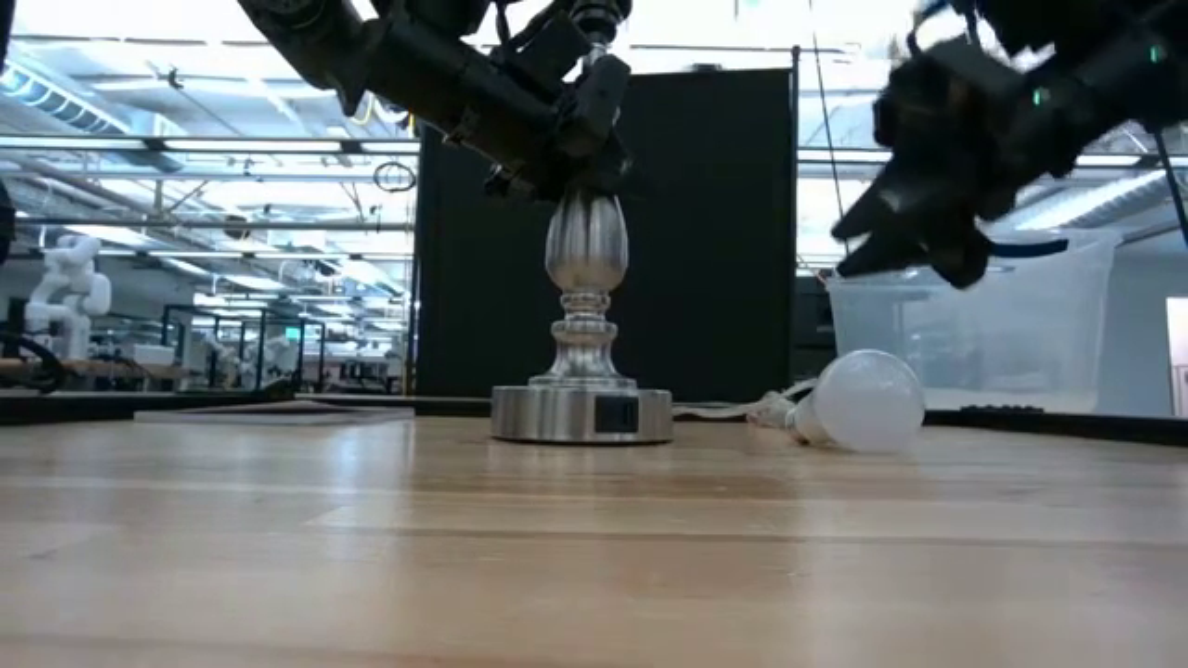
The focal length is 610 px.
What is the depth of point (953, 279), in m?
0.437
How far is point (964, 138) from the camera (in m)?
0.329
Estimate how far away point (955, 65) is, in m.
0.304
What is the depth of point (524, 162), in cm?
40.2
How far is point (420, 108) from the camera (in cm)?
38.1
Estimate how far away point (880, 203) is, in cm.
35.7
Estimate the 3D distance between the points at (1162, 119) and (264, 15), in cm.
54.0
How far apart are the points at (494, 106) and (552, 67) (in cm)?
5.3
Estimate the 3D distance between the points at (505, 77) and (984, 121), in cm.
27.2
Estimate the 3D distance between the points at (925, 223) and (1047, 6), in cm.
13.3
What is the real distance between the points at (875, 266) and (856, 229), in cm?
4.4
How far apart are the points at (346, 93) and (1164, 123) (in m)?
0.490
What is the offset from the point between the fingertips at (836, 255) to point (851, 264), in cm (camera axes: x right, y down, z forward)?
1.5, 0.5, 1.2
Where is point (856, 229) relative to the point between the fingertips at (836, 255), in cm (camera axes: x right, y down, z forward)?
0.2, -1.2, -2.5
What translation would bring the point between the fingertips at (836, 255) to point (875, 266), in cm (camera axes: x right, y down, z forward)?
2.7, 0.6, 0.6
